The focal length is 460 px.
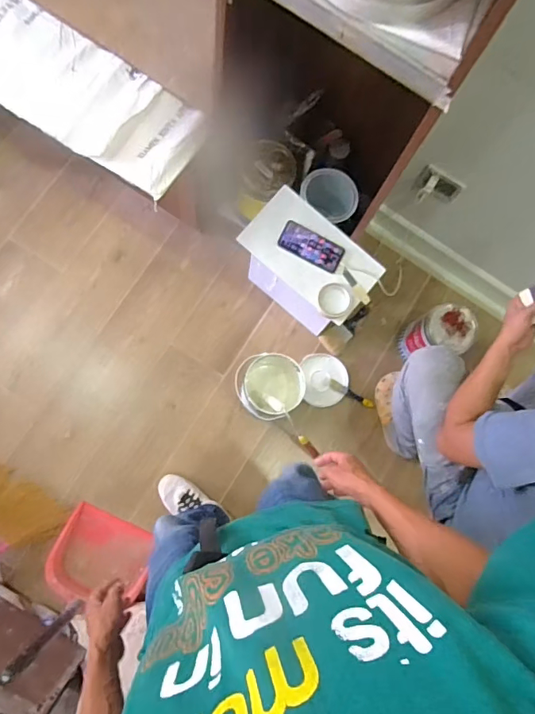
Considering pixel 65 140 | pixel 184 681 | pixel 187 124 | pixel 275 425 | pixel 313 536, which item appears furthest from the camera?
pixel 275 425

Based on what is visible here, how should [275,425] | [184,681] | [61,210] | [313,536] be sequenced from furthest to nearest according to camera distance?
1. [61,210]
2. [275,425]
3. [313,536]
4. [184,681]

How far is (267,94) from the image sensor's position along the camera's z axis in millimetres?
1263

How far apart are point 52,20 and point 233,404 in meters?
1.08

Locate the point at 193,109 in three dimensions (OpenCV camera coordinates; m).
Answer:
(-0.195, -0.637, 1.267)

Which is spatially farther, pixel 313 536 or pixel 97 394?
pixel 97 394

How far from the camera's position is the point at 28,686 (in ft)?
3.32

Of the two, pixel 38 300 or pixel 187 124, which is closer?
pixel 187 124

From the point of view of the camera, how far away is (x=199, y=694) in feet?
0.90

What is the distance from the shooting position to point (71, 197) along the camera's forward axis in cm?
156.0

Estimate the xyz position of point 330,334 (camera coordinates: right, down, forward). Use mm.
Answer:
(206, -62, 1517)

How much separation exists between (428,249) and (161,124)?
35.56 inches

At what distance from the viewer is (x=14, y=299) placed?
1432mm

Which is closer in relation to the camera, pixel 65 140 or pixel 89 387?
pixel 65 140

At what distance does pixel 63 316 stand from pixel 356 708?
1.43m

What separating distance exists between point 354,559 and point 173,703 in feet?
0.51

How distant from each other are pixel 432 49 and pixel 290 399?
2.717 feet

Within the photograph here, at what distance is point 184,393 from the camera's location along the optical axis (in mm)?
1396

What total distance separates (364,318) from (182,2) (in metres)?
0.98

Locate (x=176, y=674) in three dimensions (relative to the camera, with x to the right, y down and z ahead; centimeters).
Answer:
(-6.6, 23.2, 31.2)

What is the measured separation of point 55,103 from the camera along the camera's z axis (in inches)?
46.07

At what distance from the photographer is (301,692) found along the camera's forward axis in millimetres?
223

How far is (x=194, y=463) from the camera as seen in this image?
4.459 ft
